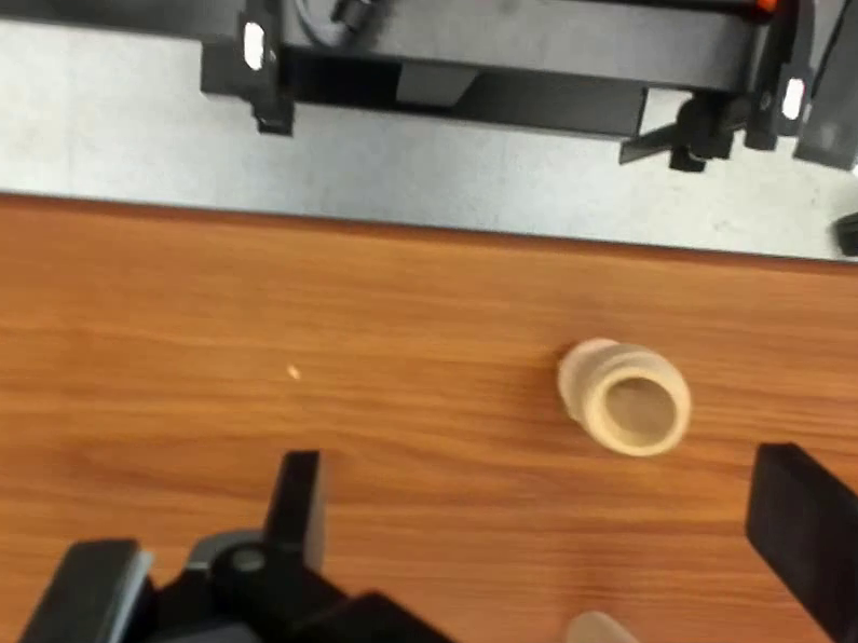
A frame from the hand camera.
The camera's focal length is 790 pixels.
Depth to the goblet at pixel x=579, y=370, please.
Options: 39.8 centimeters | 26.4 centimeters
39.8 centimeters
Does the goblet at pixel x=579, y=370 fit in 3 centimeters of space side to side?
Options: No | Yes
No
